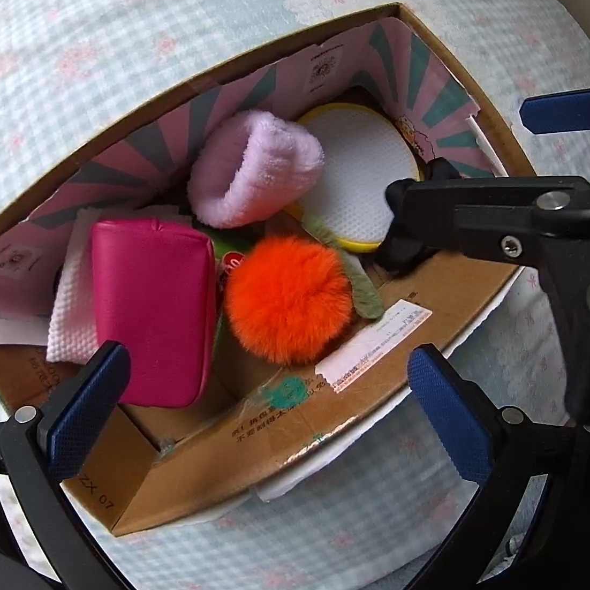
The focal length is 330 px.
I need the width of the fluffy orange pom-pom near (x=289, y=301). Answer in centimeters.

6.6 cm

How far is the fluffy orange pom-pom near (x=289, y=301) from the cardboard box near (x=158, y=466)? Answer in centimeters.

14.3 cm

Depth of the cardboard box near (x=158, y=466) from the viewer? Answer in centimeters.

17.4 cm

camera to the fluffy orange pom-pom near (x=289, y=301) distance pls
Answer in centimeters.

16.8 cm

